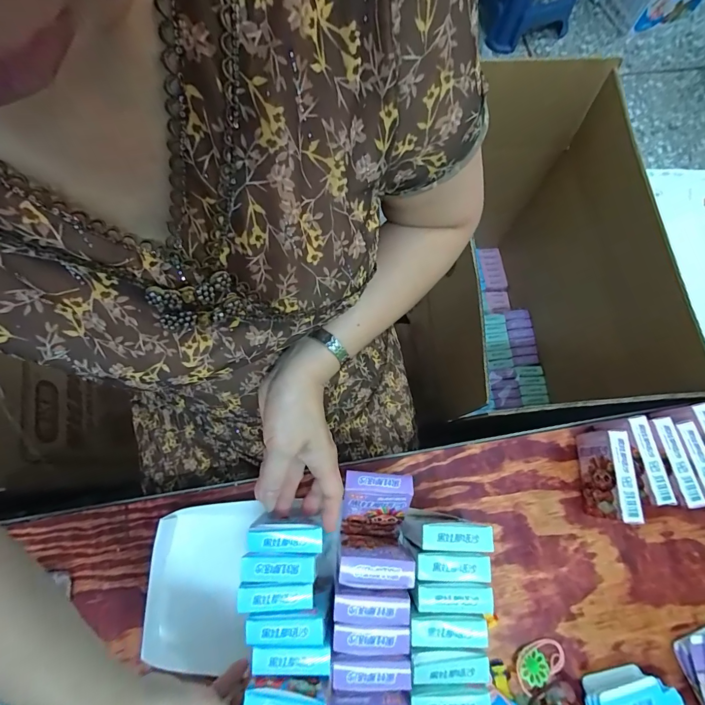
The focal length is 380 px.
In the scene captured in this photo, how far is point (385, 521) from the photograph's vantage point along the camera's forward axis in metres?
0.400

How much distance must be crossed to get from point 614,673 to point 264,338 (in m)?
0.499

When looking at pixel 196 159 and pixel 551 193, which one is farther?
pixel 551 193

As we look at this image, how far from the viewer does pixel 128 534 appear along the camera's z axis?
1.431ft

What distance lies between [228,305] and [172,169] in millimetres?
77

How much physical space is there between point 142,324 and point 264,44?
0.158 metres

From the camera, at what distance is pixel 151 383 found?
0.267 metres

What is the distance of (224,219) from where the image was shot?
8.17 inches

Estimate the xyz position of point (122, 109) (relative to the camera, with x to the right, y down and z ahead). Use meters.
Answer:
(-0.098, -0.103, 0.163)

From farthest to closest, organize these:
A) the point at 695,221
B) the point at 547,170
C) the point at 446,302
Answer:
the point at 695,221 > the point at 547,170 > the point at 446,302

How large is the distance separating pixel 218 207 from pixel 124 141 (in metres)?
0.047

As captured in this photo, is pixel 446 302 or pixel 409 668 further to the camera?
pixel 446 302

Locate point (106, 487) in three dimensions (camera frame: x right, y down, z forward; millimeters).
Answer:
(-516, 282, 805)

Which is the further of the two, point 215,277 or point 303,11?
point 215,277

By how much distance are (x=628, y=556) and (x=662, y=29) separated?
7.464 ft

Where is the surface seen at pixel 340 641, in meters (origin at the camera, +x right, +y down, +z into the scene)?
(-0.010, 0.249, 0.331)

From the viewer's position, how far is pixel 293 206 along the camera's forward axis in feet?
0.690

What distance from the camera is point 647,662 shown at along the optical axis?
1.341ft

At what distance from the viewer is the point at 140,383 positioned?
0.872ft

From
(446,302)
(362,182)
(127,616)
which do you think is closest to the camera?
(362,182)

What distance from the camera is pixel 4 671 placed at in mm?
259

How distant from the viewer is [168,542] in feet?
1.397

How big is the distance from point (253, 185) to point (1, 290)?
139 mm
